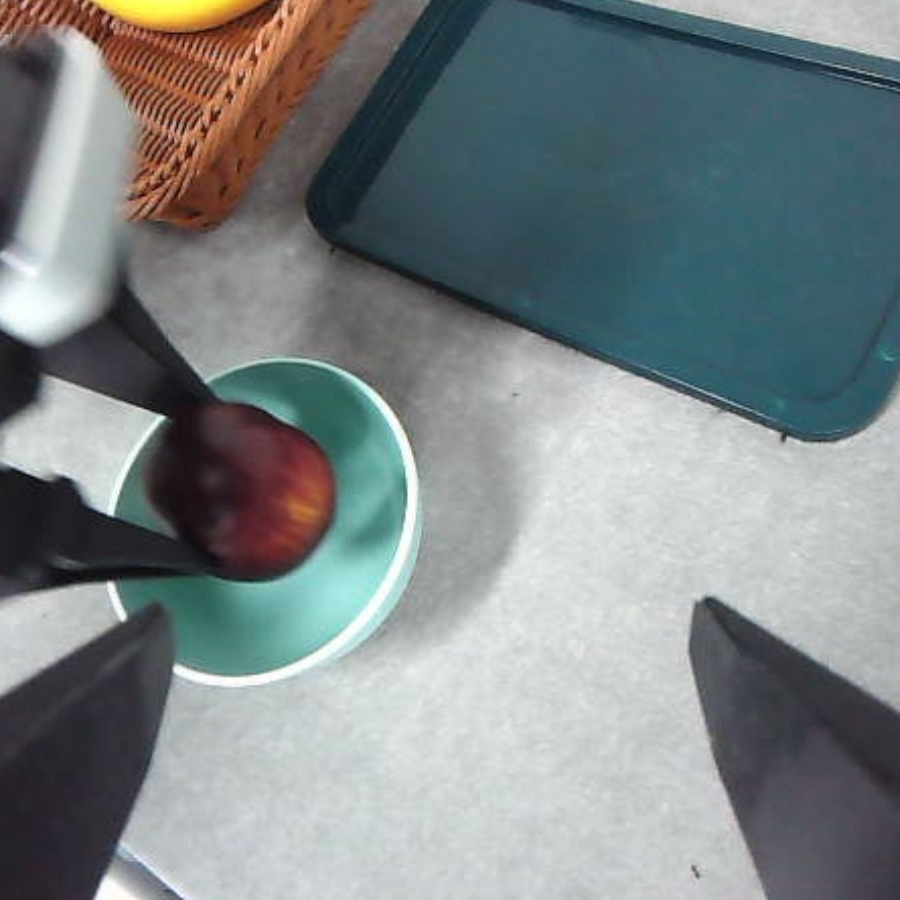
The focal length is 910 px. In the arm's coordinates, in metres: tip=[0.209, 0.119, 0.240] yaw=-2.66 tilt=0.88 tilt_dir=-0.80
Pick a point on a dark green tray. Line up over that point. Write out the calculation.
Dark green tray: at (728, 209)
Spot straight below the gripper: (638, 777)
Offset right in the picture ≈ 0.057 m
Offset up in the picture ≈ 0.213 m
Picture right, in the arm's axes = (cos(yaw), sin(yaw)) = (cos(-2.66), sin(-2.66)) = (-0.886, -0.463)
Picture up, in the arm's axes = (-sin(yaw), cos(yaw)) = (0.463, -0.886)
Move = offset right · picture right + offset up · picture up = 0.057 · (-0.886, -0.463) + 0.213 · (0.463, -0.886) = (0.048, -0.215) m
New position = tip + move = (0.209, 0.119) + (0.048, -0.215) = (0.257, -0.096) m
Distance to move = √(0.048² + (-0.215)²) = 0.220 m
Already lined up (within 0.02 m)? 0.220 ≥ 0.02, so no
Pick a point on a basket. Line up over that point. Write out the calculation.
Basket: at (209, 148)
Spot straight below the gripper: (638, 777)
Offset right in the picture ≈ -0.149 m
Offset up in the picture ≈ 0.245 m
Picture right, in the arm's axes = (cos(yaw), sin(yaw)) = (cos(-2.66), sin(-2.66)) = (-0.886, -0.463)
Picture up, in the arm's axes = (-sin(yaw), cos(yaw)) = (0.463, -0.886)
Move = offset right · picture right + offset up · picture up = -0.149 · (-0.886, -0.463) + 0.245 · (0.463, -0.886) = (0.245, -0.148) m
New position = tip + move = (0.209, 0.119) + (0.245, -0.148) = (0.454, -0.029) m
Distance to move = √(0.245² + (-0.148)²) = 0.286 m
Already lined up (within 0.02 m)? 0.286 ≥ 0.02, so no
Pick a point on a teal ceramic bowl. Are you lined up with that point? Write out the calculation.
Teal ceramic bowl: at (246, 635)
Spot straight below the gripper: (638, 777)
Offset right in the picture ≈ -0.140 m
Offset up in the picture ≈ 0.049 m
Picture right, in the arm's axes = (cos(yaw), sin(yaw)) = (cos(-2.66), sin(-2.66)) = (-0.886, -0.463)
Picture up, in the arm's axes = (-sin(yaw), cos(yaw)) = (0.463, -0.886)
Move = offset right · picture right + offset up · picture up = -0.140 · (-0.886, -0.463) + 0.049 · (0.463, -0.886) = (0.147, 0.021) m
New position = tip + move = (0.209, 0.119) + (0.147, 0.021) = (0.356, 0.140) m
Distance to move = √(0.147² + 0.021²) = 0.148 m
Lined up (within 0.02 m)? 0.148 ≥ 0.02, so no
